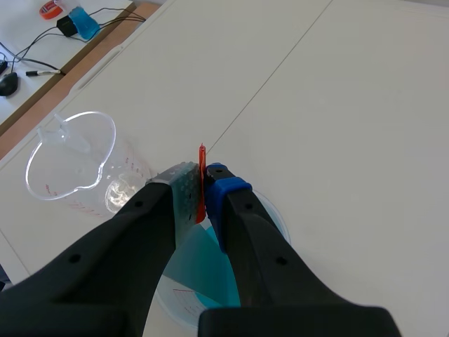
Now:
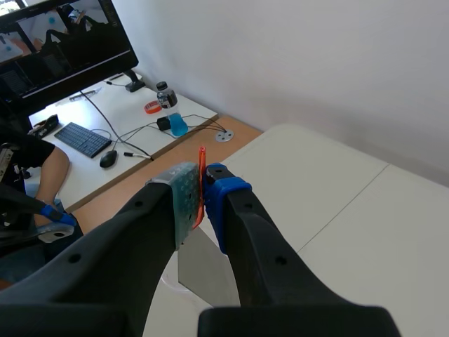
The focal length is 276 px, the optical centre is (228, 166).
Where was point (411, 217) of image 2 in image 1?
[370, 49]
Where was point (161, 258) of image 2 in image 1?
on the gripper
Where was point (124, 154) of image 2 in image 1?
[26, 74]
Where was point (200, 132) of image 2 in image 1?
[117, 28]
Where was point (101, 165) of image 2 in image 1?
[0, 93]
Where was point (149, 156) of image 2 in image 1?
[58, 70]
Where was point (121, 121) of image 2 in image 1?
[14, 36]
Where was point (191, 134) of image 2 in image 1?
[106, 33]
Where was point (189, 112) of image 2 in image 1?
[97, 7]
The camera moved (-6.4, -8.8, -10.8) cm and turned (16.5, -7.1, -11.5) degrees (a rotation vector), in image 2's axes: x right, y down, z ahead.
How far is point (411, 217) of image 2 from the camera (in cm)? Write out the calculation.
Same point in image 1: (370, 49)
Lens distortion: small
With the camera's turn undone = (370, 49) rotated by (-16.5, 7.1, 11.5) degrees = (419, 162)
Disparity in y = 162 - 217 = -55 px
Pixels from centre = 162 - 166 = -4 px
Depth = (focal length * move down - pixels from centre * move ahead) / disparity = (276 * (-8.8) - (-4) * (-10.8)) / (-55) = (-2428.8 - 43.2) / (-55) = -2472 / (-55) = 44.9 cm
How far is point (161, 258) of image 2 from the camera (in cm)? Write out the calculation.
Same point in image 1: it moves with the camera, so can't triangulate
Estimated depth: about 9.6 cm
